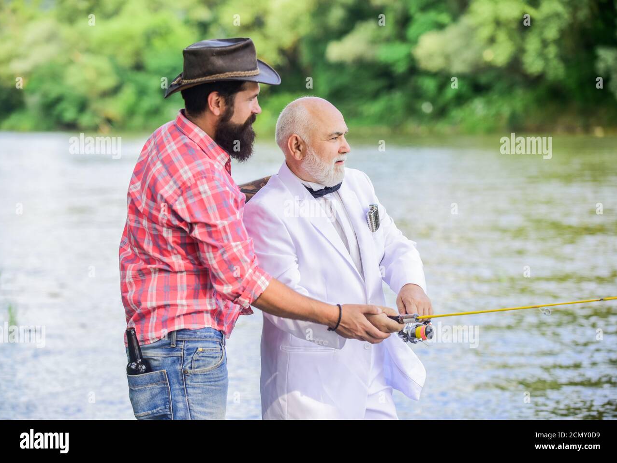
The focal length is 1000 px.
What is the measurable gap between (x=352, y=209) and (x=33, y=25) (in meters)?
58.8

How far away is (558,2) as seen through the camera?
34300 millimetres

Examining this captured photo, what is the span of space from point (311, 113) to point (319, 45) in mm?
47843

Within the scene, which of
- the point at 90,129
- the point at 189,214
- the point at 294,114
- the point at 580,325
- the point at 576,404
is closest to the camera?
the point at 189,214

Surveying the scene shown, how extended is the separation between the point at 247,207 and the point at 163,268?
2.14ft

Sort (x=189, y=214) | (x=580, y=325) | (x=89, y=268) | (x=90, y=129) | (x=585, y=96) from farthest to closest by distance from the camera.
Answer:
(x=90, y=129), (x=585, y=96), (x=89, y=268), (x=580, y=325), (x=189, y=214)

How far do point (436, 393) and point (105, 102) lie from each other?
50052mm

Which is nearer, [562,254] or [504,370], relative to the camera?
[504,370]

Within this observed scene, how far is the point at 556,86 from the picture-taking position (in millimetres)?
36112

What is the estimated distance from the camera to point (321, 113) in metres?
3.80

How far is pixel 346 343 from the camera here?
3.87 metres

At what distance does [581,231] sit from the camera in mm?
13424

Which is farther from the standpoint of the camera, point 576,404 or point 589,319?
point 589,319

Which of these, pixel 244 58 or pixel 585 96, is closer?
pixel 244 58

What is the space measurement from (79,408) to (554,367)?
3356mm

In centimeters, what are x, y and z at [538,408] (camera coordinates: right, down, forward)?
(146, 112, 632)

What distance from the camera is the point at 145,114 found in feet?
176

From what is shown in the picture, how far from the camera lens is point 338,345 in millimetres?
3703

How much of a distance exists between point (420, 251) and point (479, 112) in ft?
93.7

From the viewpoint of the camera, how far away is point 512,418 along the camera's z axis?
619 centimetres

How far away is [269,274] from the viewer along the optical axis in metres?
3.37

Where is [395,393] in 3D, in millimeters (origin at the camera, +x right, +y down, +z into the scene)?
(593, 1101, 6773)

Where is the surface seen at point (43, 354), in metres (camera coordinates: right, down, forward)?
(-2.11, 0.98, 7.92)
